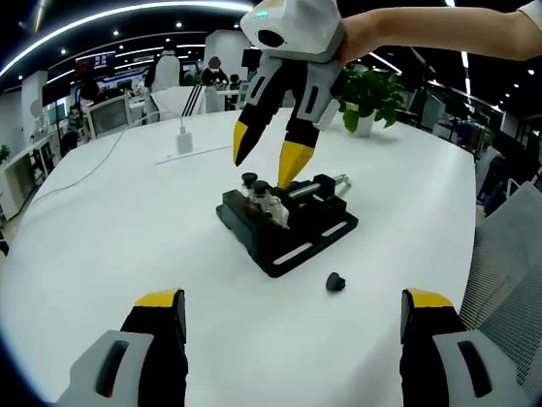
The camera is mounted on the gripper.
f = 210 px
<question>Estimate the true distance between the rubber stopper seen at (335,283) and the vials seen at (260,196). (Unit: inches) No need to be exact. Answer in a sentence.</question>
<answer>The distance of the rubber stopper seen at (335,283) from the vials seen at (260,196) is about 5 inches.</answer>
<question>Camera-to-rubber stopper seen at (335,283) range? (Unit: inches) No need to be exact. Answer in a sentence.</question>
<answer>In this image, the depth of the rubber stopper seen at (335,283) is roughly 7 inches.</answer>
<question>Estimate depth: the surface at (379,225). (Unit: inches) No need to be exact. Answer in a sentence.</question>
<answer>The camera sees the surface at (379,225) at a depth of 10 inches.</answer>
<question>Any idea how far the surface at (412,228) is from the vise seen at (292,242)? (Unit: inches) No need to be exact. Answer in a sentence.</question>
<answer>From the surface at (412,228) to the vise seen at (292,242) it is 8 inches.</answer>
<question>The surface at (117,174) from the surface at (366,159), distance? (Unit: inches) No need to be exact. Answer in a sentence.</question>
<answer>A straight line from the surface at (117,174) to the surface at (366,159) would be 24 inches long.</answer>
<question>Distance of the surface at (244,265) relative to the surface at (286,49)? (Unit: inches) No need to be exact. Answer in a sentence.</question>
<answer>Going straight from the surface at (286,49) to the surface at (244,265) covers 8 inches.</answer>
